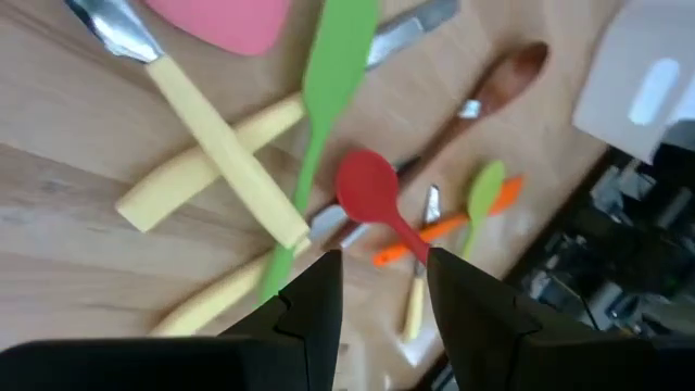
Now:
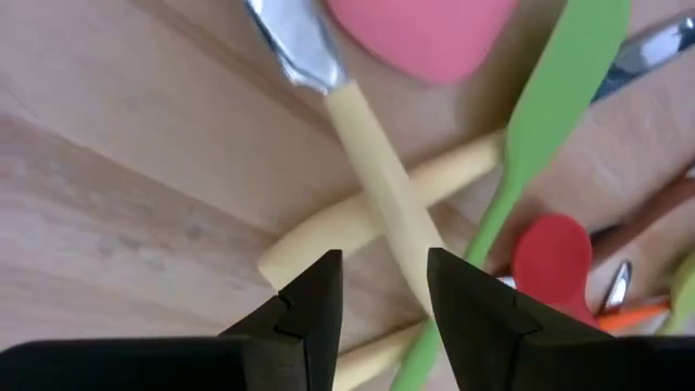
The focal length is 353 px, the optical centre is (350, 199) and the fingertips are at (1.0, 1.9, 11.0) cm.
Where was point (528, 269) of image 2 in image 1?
[348, 195]
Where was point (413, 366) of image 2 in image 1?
[269, 282]
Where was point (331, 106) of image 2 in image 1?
[153, 75]
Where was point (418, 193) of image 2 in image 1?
[245, 143]
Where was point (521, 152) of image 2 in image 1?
[318, 107]
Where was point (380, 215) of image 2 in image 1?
[217, 164]
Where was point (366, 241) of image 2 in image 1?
[209, 183]
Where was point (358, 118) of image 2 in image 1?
[177, 81]
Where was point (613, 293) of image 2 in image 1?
[429, 212]
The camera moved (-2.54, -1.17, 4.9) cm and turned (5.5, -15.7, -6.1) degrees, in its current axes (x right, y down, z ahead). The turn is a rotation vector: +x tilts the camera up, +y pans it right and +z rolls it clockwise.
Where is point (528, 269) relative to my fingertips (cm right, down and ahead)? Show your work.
Same point in image 1: (348, 195)
Lens distortion: small
Corrected for the turn = (348, 195) rotated by (-5.5, 15.7, 6.1) degrees = (446, 235)
Parallax in x = 446 − 528 = -82 px
Pixels from centre = 446 − 350 = 96 px
Depth = (focal length × move right − pixels from centre × move ahead) ÷ parallax = (353 × (-2.54) − 96 × 4.9) ÷ (-82) = (-896.62 − 470.4) ÷ (-82) = -1367.02 ÷ (-82) = 16.7 cm
Right of the camera = (x − centre x) × depth ÷ focal length = (528 − 350) × 16.7 ÷ 353 = 8.4 cm
Down from the camera = (y − centre y) × depth ÷ focal length = (269 − 199) × 16.7 ÷ 353 = 3.3 cm
From the fingertips = (right, down, depth) − fingertips = (8.4, 3.3, 16.7) − (1.0, 1.9, 11.0) = (7.4, 1.4, 5.7) cm
Is that point where the fingertips would close? no
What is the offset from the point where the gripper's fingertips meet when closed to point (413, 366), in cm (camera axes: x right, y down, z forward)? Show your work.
Same point in image 1: (269, 282)
Lens distortion: small
Corrected for the turn = (269, 282) rotated by (-5.5, 15.7, 6.1) degrees = (356, 312)
Parallax in x = 356 − 413 = -57 px
Pixels from centre = 356 − 350 = 6 px
Depth = (focal length × move right − pixels from centre × move ahead) ÷ parallax = (353 × (-2.54) − 6 × 4.9) ÷ (-57) = (-896.62 − 29.4) ÷ (-57) = -926.02 ÷ (-57) = 16.2 cm
Right of the camera = (x − centre x) × depth ÷ focal length = (413 − 350) × 16.2 ÷ 353 = 2.9 cm
Down from the camera = (y − centre y) × depth ÷ focal length = (366 − 199) × 16.2 ÷ 353 = 7.7 cm
From the fingertips = (right, down, depth) − fingertips = (2.9, 7.7, 16.2) − (1.0, 1.9, 11.0) = (1.9, 5.8, 5.2) cm
Is that point where the fingertips would close? no
